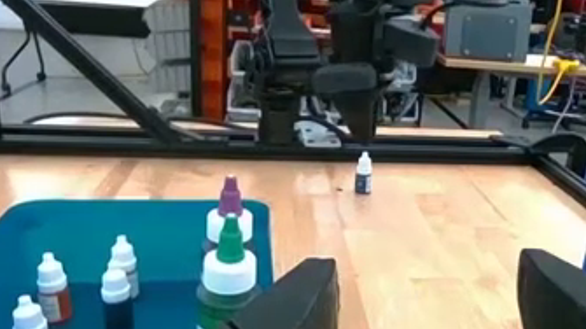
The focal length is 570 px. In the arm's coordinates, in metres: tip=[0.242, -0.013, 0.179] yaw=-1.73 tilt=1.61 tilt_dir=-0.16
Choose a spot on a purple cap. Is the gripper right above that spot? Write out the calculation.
Purple cap: at (230, 188)
Where the gripper would land: below the image
Offset right in the image ~ -0.095 m
Offset up in the image ~ 0.230 m
Image right, in the arm's axes = (cos(yaw), sin(yaw)) = (cos(-1.73), sin(-1.73)) = (-0.159, -0.987)
Image up, in the arm's axes = (-sin(yaw), cos(yaw)) = (0.987, -0.159)
Move = offset right * image right + offset up * image up = -0.095 * (-0.159, -0.987) + 0.230 * (0.987, -0.159) = (0.242, 0.057) m
Target = tip + move = (0.242, -0.013) + (0.242, 0.057) = (0.484, 0.044) m
Length of the move = sqrt(0.242**2 + 0.057**2) = 0.249 m
Lined up (within 0.02 m)? 0.249 >= 0.02, so no
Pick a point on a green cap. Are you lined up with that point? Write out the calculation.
Green cap: at (230, 242)
Where the gripper would land: below the image
Offset right in the image ~ -0.080 m
Offset up in the image ~ 0.171 m
Image right, in the arm's axes = (cos(yaw), sin(yaw)) = (cos(-1.73), sin(-1.73)) = (-0.159, -0.987)
Image up, in the arm's axes = (-sin(yaw), cos(yaw)) = (0.987, -0.159)
Move = offset right * image right + offset up * image up = -0.080 * (-0.159, -0.987) + 0.171 * (0.987, -0.159) = (0.181, 0.052) m
Target = tip + move = (0.242, -0.013) + (0.181, 0.052) = (0.423, 0.039) m
Length of the move = sqrt(0.181**2 + 0.052**2) = 0.188 m
Lined up (within 0.02 m)? 0.188 >= 0.02, so no
